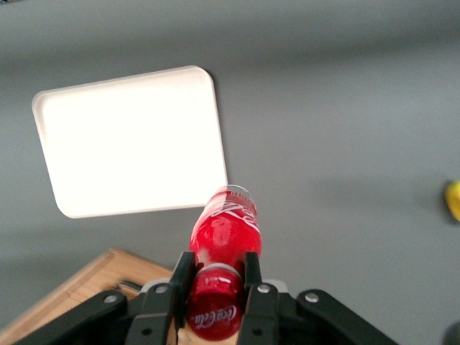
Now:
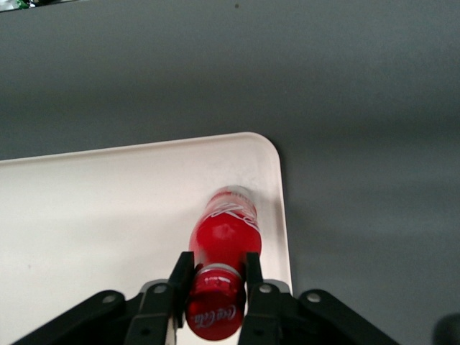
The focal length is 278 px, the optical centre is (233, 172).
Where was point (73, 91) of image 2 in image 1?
[88, 46]
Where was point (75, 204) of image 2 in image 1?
[97, 116]
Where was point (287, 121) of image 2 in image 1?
[216, 60]
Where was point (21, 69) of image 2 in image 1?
[55, 33]
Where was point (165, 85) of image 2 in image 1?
[143, 40]
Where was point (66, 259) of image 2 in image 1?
[95, 149]
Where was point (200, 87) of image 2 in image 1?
[164, 40]
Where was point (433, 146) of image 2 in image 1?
[301, 71]
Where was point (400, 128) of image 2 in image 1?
[282, 61]
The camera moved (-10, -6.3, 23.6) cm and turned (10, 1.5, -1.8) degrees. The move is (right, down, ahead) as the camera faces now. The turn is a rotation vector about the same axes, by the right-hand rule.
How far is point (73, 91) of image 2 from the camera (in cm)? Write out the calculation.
Match in image 1: (88, 46)
Lens distortion: small
Without the rotation = (88, 46) rotated by (-10, -1.5, 1.8) degrees = (91, 95)
Shift in x = 91 - 73 = 18 px
Pixels from centre = 91 - 233 = -142 px
Depth = (focal length × move right - pixels from centre × move ahead) / shift = (278 × (-10) - (-142) × 23.6) / 18 = (-2780 - (-3351.2)) / 18 = 571.2 / 18 = 31.7 cm
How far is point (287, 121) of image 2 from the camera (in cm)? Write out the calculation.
Match in image 1: (216, 60)
Lens distortion: small
Without the rotation = (216, 60) rotated by (-10, -1.5, 1.8) degrees = (212, 112)
Shift in x = 212 - 287 = -75 px
Pixels from centre = 212 - 233 = -21 px
Depth = (focal length × move right - pixels from centre × move ahead) / shift = (278 × (-10) - (-21) × 23.6) / (-75) = (-2780 - (-495.6)) / (-75) = -2284.4 / (-75) = 30.5 cm
